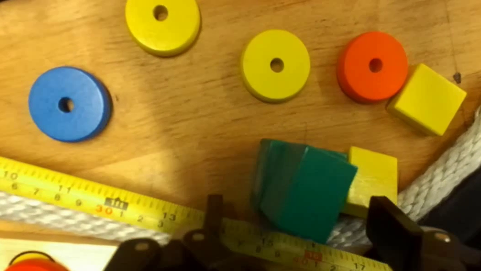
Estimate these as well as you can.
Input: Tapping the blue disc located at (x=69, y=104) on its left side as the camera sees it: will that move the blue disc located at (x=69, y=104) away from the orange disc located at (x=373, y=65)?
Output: no
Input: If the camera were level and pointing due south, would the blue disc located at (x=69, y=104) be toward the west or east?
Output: east
